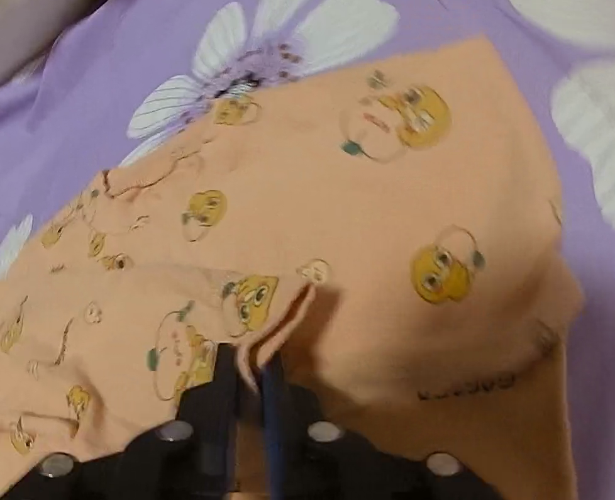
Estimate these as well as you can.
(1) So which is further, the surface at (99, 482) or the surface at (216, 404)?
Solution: the surface at (216, 404)
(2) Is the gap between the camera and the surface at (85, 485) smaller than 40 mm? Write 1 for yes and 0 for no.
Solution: 0
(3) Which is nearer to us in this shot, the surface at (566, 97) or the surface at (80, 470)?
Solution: the surface at (80, 470)
